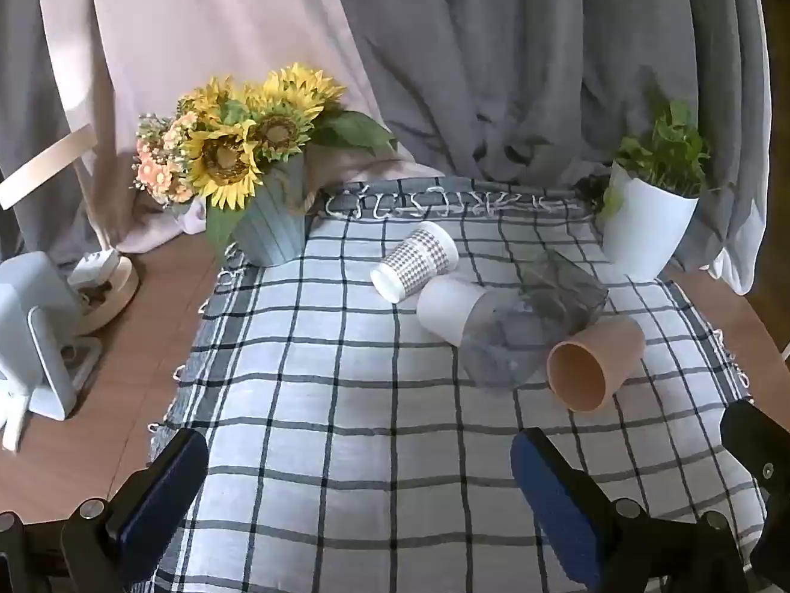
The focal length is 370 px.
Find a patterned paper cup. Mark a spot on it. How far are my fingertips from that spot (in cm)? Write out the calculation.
Where the fingertips would meet: pixel (358, 422), depth ≈ 13.1 cm
Patterned paper cup: pixel (425, 255), depth ≈ 42.6 cm
Forward = object depth - fingertip depth = 42.6 - 13.1 = 29.5 cm
Right of the fingertips ≈ 7.8 cm
Down from the fingertips ≈ -11.8 cm
Straight-line distance = √(forward² + right² + down²) = √(29.5² + 7.8² + (-11.8)²) = 32.7 cm
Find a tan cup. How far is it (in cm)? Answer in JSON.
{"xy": [585, 377], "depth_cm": 32.1}
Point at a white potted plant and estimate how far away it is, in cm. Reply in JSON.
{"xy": [658, 182], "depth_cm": 34.1}
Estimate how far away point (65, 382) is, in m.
0.355
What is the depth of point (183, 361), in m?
0.425
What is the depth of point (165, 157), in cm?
32.8
